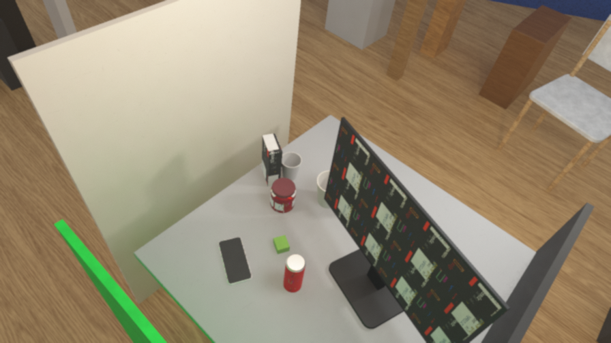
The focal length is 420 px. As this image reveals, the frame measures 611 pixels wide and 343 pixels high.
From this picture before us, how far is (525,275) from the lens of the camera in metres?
1.226

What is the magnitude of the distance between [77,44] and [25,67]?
0.119 metres

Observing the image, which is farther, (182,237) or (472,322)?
(182,237)

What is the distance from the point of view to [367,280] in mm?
1204

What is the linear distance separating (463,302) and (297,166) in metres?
0.689

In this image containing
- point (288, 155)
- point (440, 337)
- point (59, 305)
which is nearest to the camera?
point (440, 337)

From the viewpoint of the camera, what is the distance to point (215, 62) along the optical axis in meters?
1.326

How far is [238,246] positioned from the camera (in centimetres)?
123.8

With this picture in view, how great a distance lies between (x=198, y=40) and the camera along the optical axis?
1219 millimetres

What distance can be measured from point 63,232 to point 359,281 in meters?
0.768

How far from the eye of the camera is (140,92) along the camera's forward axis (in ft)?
3.833

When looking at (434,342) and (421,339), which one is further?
(421,339)

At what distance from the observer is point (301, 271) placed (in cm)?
108.0

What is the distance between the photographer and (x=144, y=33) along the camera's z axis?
1.070 metres

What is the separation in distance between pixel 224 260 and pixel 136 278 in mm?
695

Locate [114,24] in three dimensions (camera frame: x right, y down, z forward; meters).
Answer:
(-0.456, -0.353, 0.995)

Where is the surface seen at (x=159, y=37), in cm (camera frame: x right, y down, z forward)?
(-39.0, -35.9, 111.3)
